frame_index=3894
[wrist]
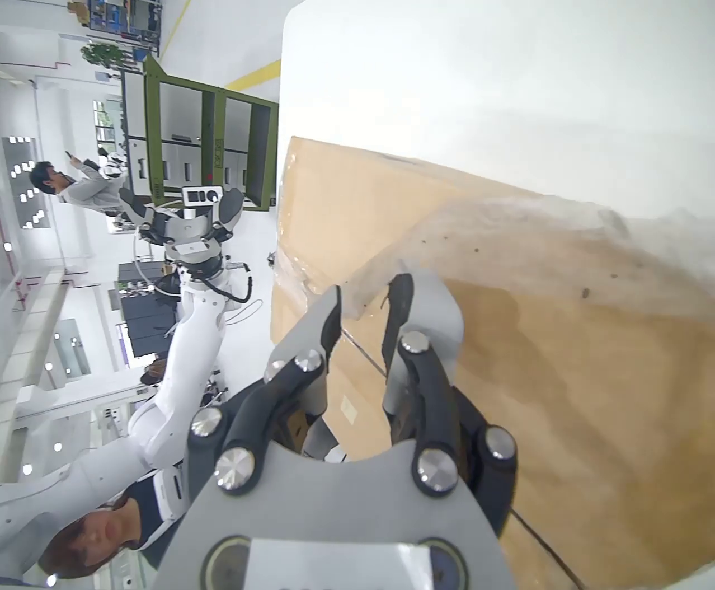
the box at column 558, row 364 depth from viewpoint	10 centimetres
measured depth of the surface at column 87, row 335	472 centimetres
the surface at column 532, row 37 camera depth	20 centimetres
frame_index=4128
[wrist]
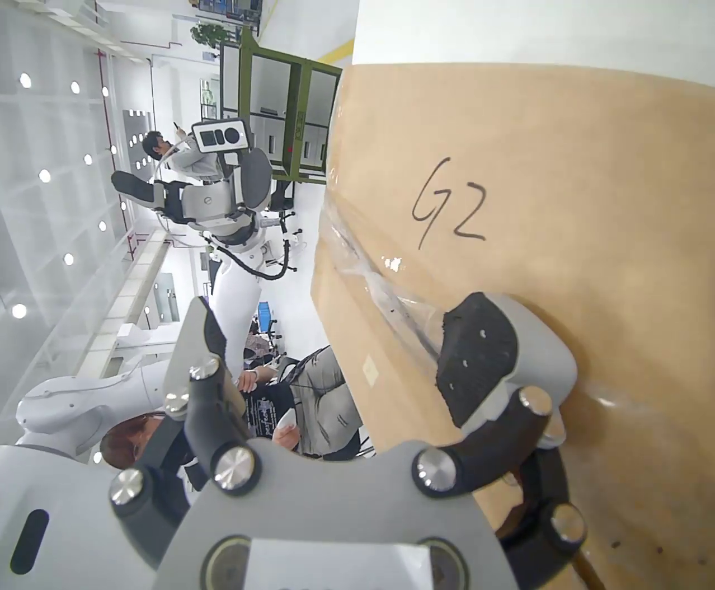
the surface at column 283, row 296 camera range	399 centimetres
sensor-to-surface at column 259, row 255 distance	41 centimetres
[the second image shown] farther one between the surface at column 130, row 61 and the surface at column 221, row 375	the surface at column 130, row 61
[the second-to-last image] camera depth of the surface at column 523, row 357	11 centimetres
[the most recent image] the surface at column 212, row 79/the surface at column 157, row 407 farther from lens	the surface at column 212, row 79
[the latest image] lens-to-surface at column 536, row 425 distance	6 centimetres
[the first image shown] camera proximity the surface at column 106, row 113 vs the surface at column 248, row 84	the surface at column 248, row 84
